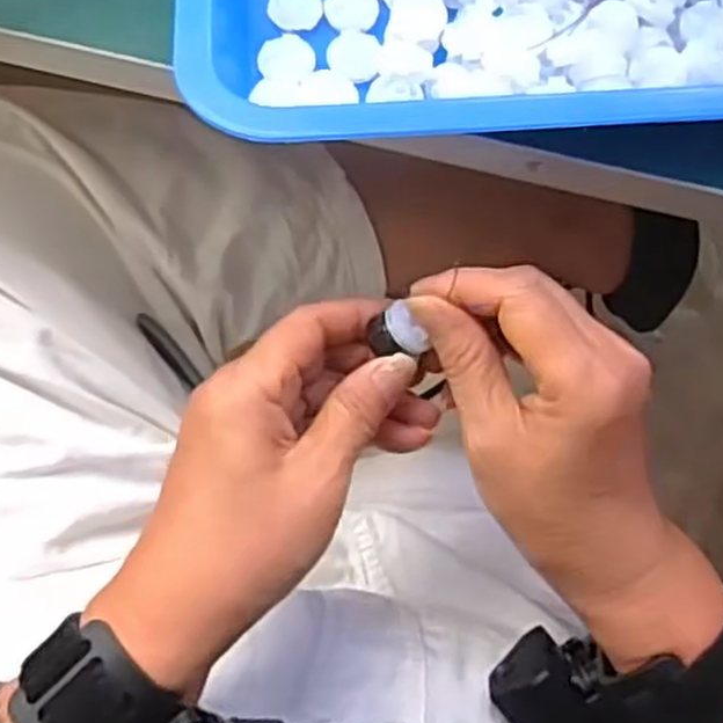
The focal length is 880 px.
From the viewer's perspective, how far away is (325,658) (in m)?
0.37

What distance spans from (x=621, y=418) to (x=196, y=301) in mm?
262

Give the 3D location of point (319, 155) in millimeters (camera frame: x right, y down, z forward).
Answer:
(-24, -121, 504)

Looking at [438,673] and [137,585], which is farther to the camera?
[438,673]

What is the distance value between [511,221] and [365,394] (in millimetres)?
244

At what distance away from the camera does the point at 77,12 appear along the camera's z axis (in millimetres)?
375

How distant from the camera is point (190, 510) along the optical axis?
29.5 centimetres

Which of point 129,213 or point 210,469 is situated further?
point 129,213

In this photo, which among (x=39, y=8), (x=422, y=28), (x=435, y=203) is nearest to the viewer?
(x=422, y=28)

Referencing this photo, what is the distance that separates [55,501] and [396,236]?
0.764 ft

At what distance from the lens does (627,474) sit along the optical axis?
0.30m

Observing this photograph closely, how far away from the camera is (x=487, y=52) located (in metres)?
0.31

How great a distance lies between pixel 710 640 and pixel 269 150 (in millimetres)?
330

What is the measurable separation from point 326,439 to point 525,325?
80 millimetres

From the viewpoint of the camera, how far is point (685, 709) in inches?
12.23

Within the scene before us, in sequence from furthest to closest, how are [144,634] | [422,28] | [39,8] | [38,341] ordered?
[38,341]
[39,8]
[422,28]
[144,634]

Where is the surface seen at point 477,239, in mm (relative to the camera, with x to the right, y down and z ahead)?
(71, -76, 528)

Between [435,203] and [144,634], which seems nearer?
[144,634]

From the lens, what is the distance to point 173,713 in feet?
0.98

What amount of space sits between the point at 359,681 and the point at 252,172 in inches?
10.43

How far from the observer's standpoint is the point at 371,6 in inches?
13.07

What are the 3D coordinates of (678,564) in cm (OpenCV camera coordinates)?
(11.2, 7.0, 31.8)

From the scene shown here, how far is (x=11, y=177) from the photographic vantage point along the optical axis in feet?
1.47
